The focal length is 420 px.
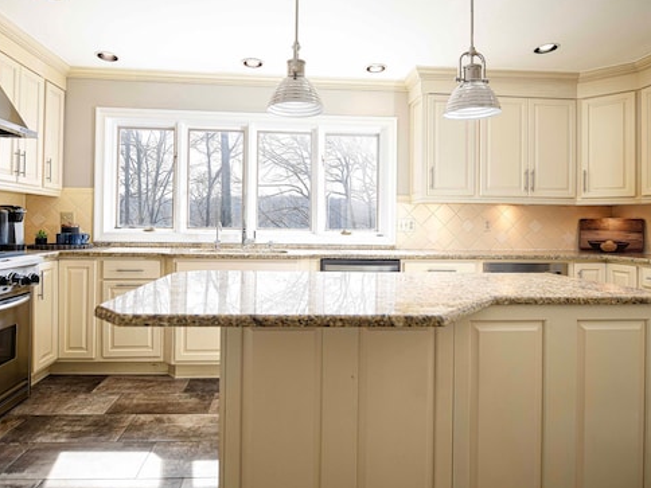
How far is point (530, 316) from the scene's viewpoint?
156 centimetres

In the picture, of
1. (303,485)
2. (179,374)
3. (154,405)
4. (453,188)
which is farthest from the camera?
(453,188)

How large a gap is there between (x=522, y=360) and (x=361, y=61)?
2.63 m

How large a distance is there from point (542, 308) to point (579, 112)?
9.60ft

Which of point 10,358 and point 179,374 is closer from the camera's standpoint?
point 10,358

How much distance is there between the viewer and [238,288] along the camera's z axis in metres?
1.52

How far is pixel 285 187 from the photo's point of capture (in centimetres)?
386

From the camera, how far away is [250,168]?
3.74m

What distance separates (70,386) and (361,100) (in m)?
3.28

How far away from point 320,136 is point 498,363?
277cm

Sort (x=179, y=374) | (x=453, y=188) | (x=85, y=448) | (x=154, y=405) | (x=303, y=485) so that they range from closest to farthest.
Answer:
1. (x=303, y=485)
2. (x=85, y=448)
3. (x=154, y=405)
4. (x=179, y=374)
5. (x=453, y=188)

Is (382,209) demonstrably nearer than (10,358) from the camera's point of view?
No

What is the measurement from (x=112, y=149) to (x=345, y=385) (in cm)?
318

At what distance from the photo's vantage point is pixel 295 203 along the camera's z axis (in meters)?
3.88

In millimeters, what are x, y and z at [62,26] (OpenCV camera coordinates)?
(-1781, -1476, 2665)

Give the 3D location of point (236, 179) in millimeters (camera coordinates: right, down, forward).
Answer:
(-826, -591, 3776)

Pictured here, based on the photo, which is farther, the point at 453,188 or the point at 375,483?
the point at 453,188

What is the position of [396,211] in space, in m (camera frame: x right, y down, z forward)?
(0.62, -0.30, 3.89)

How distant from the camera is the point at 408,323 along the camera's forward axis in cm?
115

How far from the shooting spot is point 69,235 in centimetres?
319

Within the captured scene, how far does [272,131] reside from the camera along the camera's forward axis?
3.81m

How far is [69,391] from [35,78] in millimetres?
2320

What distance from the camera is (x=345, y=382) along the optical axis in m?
1.41
